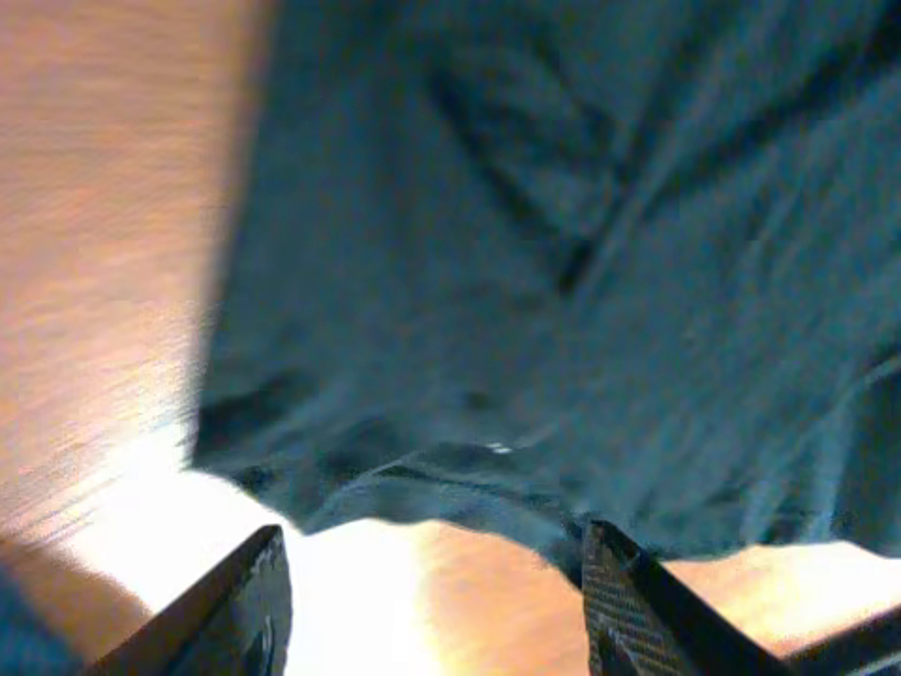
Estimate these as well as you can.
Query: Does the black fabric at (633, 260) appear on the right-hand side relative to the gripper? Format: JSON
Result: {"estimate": true}
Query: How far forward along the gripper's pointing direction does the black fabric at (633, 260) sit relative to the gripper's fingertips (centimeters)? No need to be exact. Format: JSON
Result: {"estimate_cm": 14}
